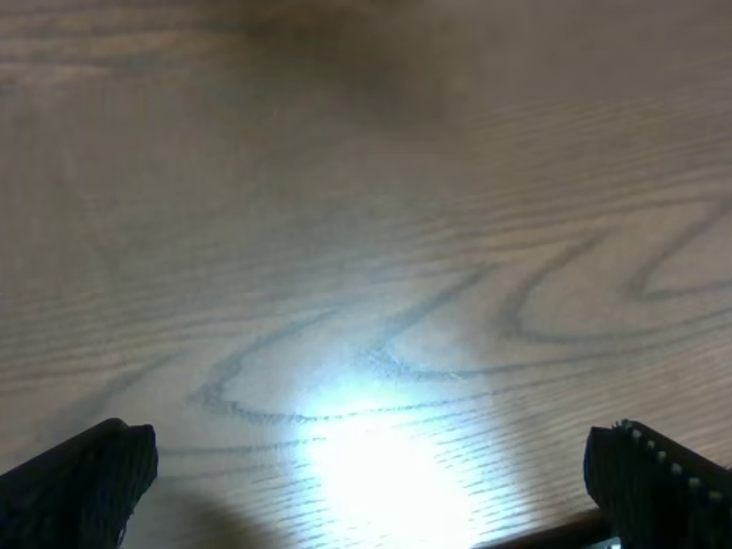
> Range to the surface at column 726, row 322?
36.1cm.
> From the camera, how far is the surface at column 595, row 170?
34.2cm.
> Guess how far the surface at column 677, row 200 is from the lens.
35.0cm.
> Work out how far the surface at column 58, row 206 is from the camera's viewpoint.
30.9cm.
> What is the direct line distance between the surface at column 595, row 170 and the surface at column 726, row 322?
15.5cm.
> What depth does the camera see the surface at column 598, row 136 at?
34.0cm.
